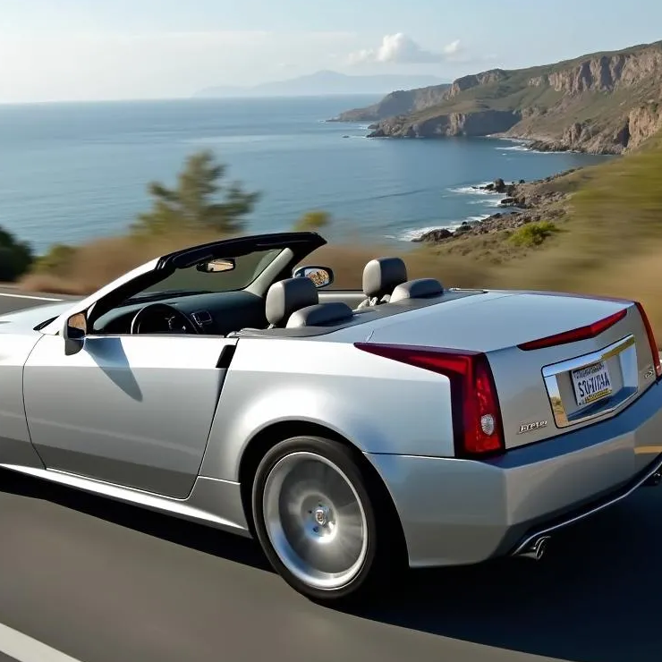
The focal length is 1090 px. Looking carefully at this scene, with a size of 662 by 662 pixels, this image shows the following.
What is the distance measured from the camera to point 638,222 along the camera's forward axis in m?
12.0

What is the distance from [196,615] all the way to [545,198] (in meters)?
70.1

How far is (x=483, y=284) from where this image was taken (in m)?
12.8

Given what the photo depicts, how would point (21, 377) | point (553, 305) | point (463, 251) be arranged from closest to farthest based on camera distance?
point (553, 305), point (21, 377), point (463, 251)

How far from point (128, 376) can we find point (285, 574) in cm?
112

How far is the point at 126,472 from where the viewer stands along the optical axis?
4760 mm

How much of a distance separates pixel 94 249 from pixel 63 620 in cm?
1333

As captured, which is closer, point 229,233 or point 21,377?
point 21,377

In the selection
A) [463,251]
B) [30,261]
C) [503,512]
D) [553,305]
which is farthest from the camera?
[30,261]

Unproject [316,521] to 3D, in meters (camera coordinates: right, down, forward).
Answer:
(-0.06, 0.72, 4.13)

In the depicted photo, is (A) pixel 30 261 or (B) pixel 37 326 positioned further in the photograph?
(A) pixel 30 261

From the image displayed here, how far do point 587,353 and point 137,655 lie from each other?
195 cm

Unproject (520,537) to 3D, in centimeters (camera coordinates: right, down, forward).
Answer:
(63, 69, 371)

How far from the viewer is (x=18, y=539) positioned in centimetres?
498

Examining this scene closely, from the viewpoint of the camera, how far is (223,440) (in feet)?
14.2

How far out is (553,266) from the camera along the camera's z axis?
12295 millimetres

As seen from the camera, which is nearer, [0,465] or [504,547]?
[504,547]

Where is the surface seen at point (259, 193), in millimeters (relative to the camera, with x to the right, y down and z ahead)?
(-1243, -2400, 18984)

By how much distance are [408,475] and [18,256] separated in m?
18.1

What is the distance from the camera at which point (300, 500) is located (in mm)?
4158

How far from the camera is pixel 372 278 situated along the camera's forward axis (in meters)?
5.18

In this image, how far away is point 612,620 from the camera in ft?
12.8

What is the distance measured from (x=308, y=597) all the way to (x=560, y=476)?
109 centimetres
